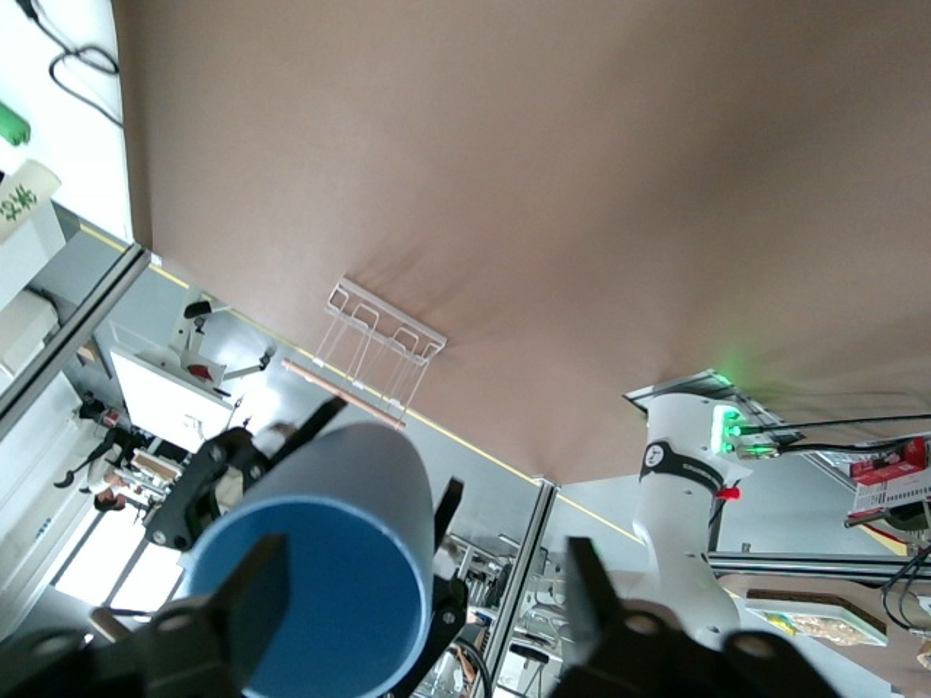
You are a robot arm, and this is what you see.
jaw tip to the light-blue cup @ x=346, y=498 distance - 3.7 centimetres.
